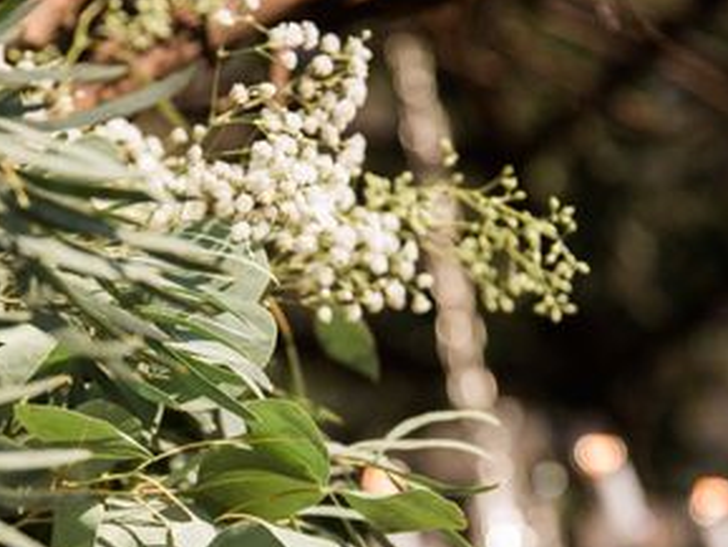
**Question:** would the baby's breath flowers near (338, 195) be more than 0.073 m across
**Answer:** yes

**Question:** Which is the far one, the baby's breath flowers near (338, 195) or the lit candle near (721, 533)?
**Answer:** the lit candle

**Question:** how far the baby's breath flowers near (338, 195) from the lit candle near (721, 533)
Use metres. Round it.
**Answer:** 1.8 m

**Question:** What size is the baby's breath flowers near (338, 195) along its longest edge, in metres? Round it.
**Answer:** 0.2 m

